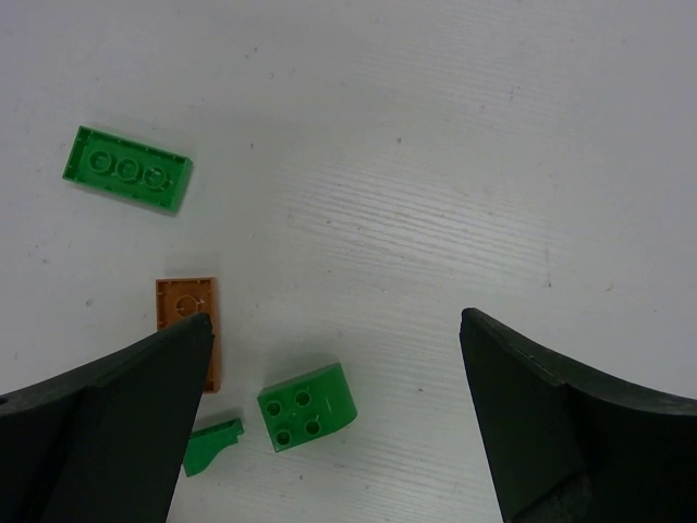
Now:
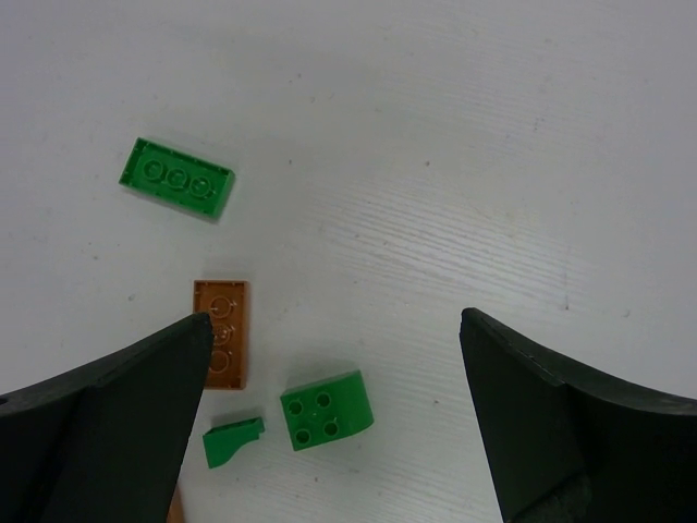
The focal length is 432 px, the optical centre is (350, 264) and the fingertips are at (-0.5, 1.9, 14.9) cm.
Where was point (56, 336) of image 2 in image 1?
[8, 349]
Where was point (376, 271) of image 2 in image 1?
[351, 258]
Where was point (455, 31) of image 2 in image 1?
out of view
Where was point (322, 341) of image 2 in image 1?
[298, 335]
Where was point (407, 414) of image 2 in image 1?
[391, 404]
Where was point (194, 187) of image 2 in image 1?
[147, 178]
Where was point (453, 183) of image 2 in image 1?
[428, 160]
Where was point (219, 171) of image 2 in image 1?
[174, 159]
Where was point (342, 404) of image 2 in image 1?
[323, 401]
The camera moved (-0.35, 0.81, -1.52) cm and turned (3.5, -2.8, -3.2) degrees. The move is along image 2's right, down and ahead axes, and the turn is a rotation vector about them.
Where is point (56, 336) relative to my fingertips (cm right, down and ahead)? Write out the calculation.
Match in image 1: (8, 349)
Lens distortion: small
Corrected for the turn = (8, 349) rotated by (-3.5, 2.8, 3.2) degrees = (32, 355)
Shift in x = 32 - 56 = -24 px
Pixels from centre = 32 - 350 = -318 px
Depth = (focal length × move right - pixels from centre × move ahead) / shift = (432 × (-0.35) - (-318) × (-1.52)) / (-24) = (-151.2 - 483.36) / (-24) = -634.56 / (-24) = 26.4 cm
Right of the camera ≈ -18.3 cm
Down from the camera ≈ 4.4 cm
From the fingertips = (right, down, depth) - fingertips = (-18.3, 4.4, 26.4) - (-0.5, 1.9, 14.9) = (-17.8, 2.5, 11.5) cm
Is that point where the fingertips would close? no
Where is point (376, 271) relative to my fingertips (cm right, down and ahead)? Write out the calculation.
Match in image 1: (351, 258)
Lens distortion: small
Corrected for the turn = (351, 258) rotated by (-3.5, 2.8, 3.2) degrees = (372, 285)
Shift in y = 285 - 271 = 14 px
Pixels from centre = 285 - 264 = 21 px
Depth = (focal length × move down - pixels from centre × move ahead) / shift = (432 × 0.81 - 21 × (-1.52)) / 14 = (349.92 - (-31.92)) / 14 = 381.84 / 14 = 27.3 cm
Right of the camera = (x - centre x) × depth / focal length = (376 - 350) × 27.3 / 432 = 1.6 cm
Down from the camera = (y - centre y) × depth / focal length = (271 - 264) × 27.3 / 432 = 0.4 cm
From the fingertips = (right, down, depth) - fingertips = (1.6, 0.4, 27.3) - (-0.5, 1.9, 14.9) = (2.1, -1.5, 12.4) cm
Is that point where the fingertips would close? no
